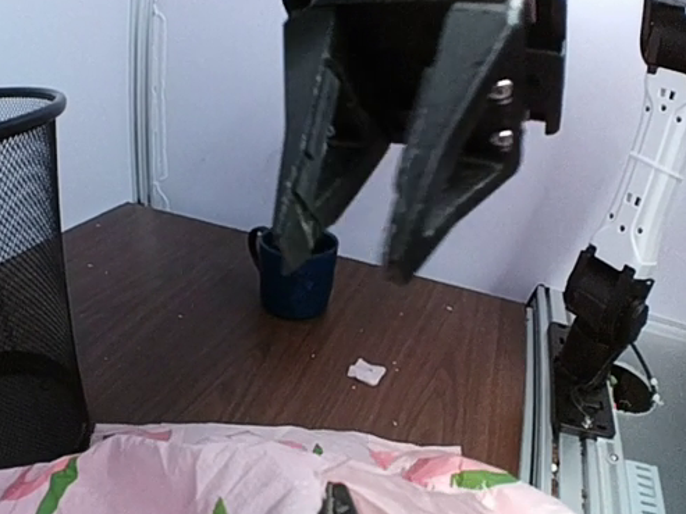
Input: Looking at this photo, what's the depth of the point at (479, 268)?
Output: It's 70.7 centimeters away.
Input: Depth to the point at (100, 124), please.
Output: I'd estimate 70.9 centimeters.
Input: How much distance separates the camera from the point at (170, 11)?
Output: It's roughly 70.3 centimeters from the lens.
Input: How far into the scene is the point at (576, 372), counting from the camera?
Output: 45.3 centimeters, roughly.
